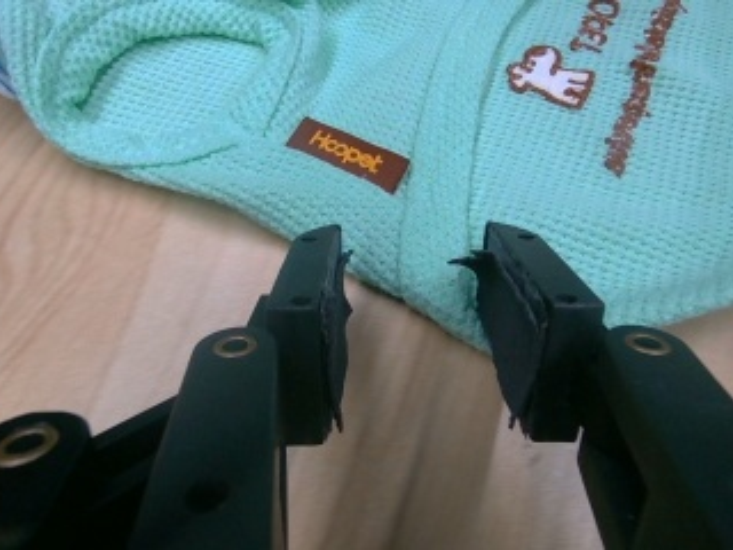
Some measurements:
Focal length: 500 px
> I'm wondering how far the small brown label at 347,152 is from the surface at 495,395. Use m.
0.065 m
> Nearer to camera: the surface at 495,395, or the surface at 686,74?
the surface at 495,395
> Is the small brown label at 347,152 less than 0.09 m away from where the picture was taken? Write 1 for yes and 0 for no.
0
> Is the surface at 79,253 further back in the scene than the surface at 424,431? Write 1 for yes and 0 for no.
1
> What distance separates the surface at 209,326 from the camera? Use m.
0.113 m
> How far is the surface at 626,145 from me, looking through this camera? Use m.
0.124 m
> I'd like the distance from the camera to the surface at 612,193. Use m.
0.116 m
